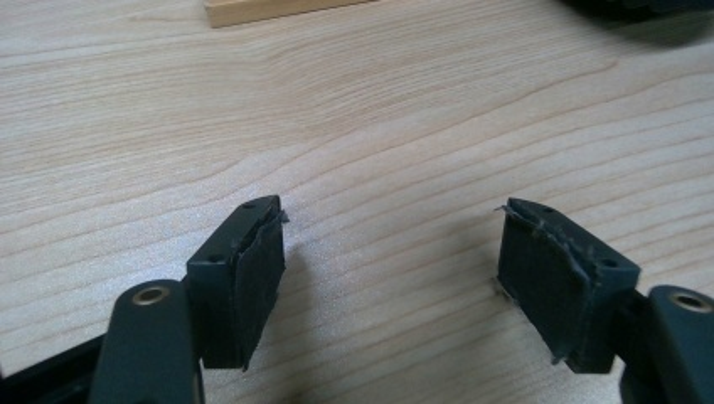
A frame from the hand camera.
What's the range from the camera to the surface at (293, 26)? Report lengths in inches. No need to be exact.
Estimated at 6 in.
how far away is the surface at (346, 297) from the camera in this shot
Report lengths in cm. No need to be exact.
Close to 10 cm.
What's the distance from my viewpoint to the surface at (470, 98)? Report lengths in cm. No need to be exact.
I'd say 14 cm.
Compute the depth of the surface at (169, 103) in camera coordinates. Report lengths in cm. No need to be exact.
It's about 14 cm away.
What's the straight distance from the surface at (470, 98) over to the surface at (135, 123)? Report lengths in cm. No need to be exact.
Straight line: 13 cm.
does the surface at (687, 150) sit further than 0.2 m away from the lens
Nope.
